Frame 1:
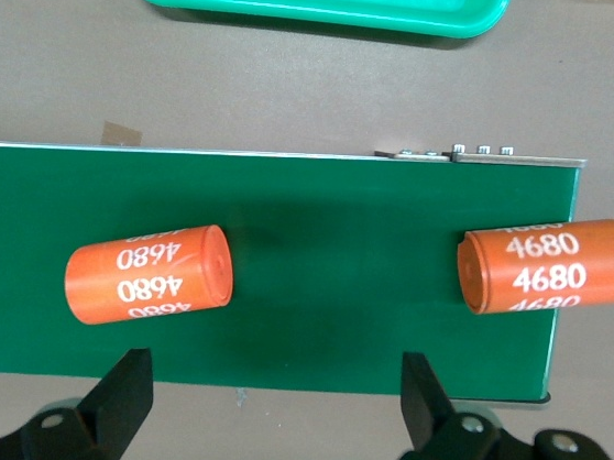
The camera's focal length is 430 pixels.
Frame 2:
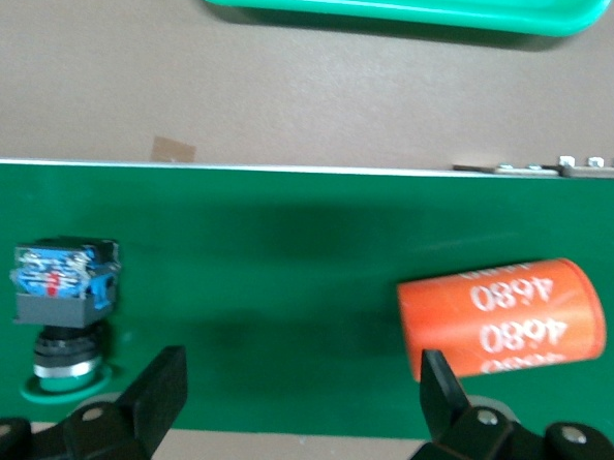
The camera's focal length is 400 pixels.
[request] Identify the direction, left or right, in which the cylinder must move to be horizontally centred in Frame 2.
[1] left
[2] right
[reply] [1]
